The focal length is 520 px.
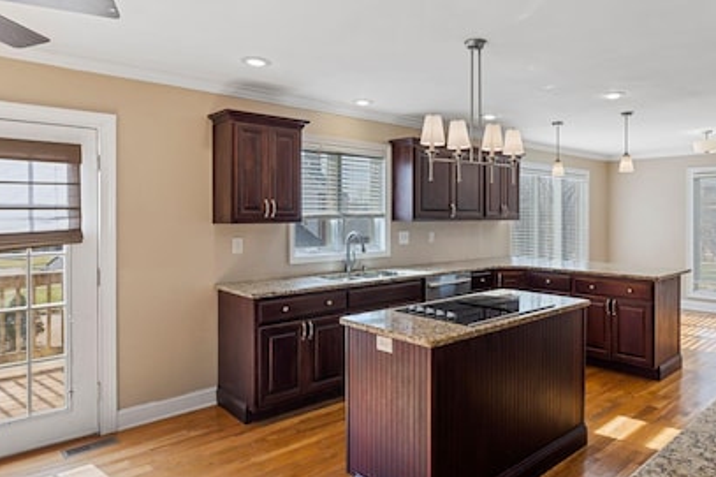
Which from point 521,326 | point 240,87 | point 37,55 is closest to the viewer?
point 521,326

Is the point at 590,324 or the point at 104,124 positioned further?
the point at 590,324

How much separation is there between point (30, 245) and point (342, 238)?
234 cm

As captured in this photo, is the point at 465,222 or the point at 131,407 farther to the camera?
the point at 465,222

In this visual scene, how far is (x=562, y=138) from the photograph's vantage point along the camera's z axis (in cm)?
644

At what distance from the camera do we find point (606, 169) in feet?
26.7

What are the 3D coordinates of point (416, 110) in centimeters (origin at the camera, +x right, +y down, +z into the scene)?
(58, -124, 498)

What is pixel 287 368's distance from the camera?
3.91 metres

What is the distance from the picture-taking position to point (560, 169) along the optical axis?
557 cm

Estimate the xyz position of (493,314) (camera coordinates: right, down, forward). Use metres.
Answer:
(0.73, 0.40, 2.72)

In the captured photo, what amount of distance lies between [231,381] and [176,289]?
78cm

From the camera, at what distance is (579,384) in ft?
10.3

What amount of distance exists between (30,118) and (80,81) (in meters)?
0.38

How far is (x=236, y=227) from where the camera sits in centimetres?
430

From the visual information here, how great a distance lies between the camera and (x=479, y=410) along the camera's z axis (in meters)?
2.52

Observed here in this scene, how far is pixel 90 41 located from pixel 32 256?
1.36m

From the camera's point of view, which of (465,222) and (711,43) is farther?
(465,222)

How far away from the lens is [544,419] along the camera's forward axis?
2880 mm

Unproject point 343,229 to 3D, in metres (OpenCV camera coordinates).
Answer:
(-0.10, -0.09, 4.99)

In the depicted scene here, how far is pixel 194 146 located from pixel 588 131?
4.37m

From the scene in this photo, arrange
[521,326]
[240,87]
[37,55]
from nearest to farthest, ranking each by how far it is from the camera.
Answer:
[521,326] < [37,55] < [240,87]

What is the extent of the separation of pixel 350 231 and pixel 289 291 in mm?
1322

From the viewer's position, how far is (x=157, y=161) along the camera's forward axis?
3923mm
